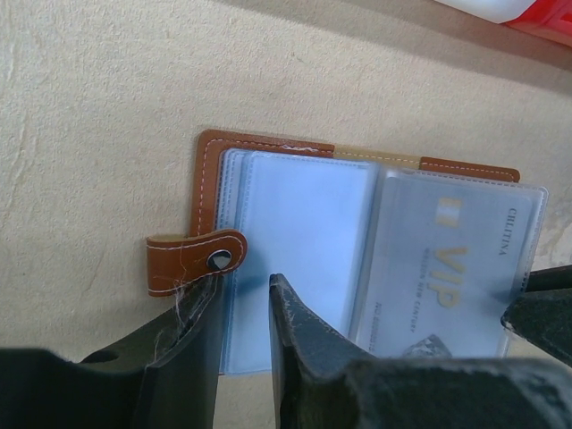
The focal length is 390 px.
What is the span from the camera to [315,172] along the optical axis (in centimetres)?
16.0

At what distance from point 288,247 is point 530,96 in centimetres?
16.0

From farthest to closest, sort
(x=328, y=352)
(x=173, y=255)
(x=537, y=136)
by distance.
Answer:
(x=537, y=136), (x=173, y=255), (x=328, y=352)

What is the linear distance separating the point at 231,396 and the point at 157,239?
84mm

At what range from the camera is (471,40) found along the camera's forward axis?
18.6 cm

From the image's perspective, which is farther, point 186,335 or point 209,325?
point 209,325

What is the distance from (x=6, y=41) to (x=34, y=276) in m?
0.075

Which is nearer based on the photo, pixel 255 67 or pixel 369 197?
pixel 255 67

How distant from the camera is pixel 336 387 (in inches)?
1.53

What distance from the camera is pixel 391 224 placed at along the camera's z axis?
16.9cm

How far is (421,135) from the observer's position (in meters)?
0.186

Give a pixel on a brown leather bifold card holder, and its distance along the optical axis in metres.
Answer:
[208,183], 0.145 metres

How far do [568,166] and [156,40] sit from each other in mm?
246

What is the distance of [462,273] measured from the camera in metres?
0.151

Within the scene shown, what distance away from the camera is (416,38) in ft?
0.566

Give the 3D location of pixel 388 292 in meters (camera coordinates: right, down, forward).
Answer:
(0.045, 0.035, 0.172)

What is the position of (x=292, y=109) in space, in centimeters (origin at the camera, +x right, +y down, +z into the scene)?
(0.2, -4.2, 15.5)

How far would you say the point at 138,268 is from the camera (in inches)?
5.59
